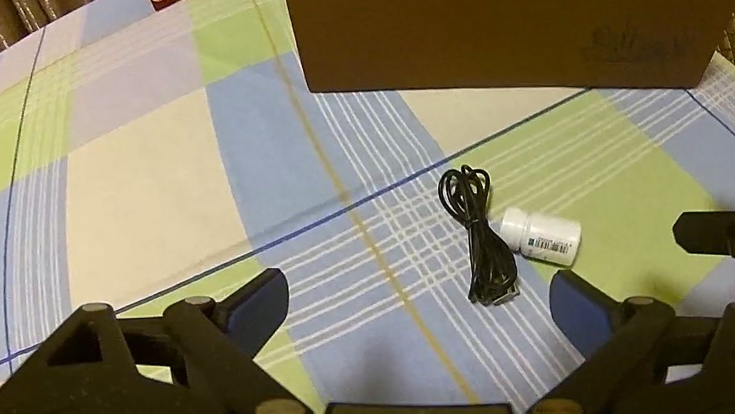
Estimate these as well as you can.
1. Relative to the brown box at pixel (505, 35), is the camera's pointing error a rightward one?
no
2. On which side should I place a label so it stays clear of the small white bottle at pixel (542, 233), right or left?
left
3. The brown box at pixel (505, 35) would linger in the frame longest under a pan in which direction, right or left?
right
